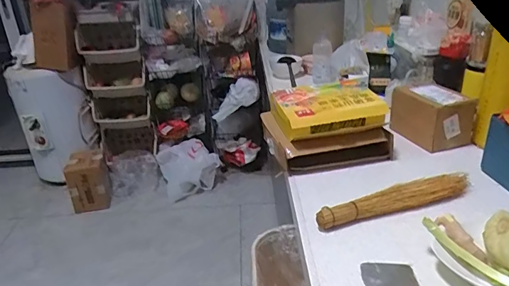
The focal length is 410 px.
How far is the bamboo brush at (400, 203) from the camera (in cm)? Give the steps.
Edge pixels: (316, 218), (468, 181)
Real size across the view ≈ 31.0 cm
Size in pixels = √((468 − 316)² + (218 − 181)²) = 156 px
Distance from the camera = focal length × real size / size in pixels = 410 × 31.0 / 156 = 81.5 cm
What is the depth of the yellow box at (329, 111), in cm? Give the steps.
Edge pixels: (273, 116), (385, 100)
Real size across the view ≈ 28.1 cm
Size in pixels = √((385 − 273)² + (116 − 100)²) = 113 px
Distance from the camera = focal length × real size / size in pixels = 410 × 28.1 / 113 = 102.0 cm
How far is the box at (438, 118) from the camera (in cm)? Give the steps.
Edge pixels: (390, 118), (475, 118)
Real size across the view ≈ 22.5 cm
Size in pixels = 475 − 390 = 85 px
Distance from the camera = focal length × real size / size in pixels = 410 × 22.5 / 85 = 108.5 cm
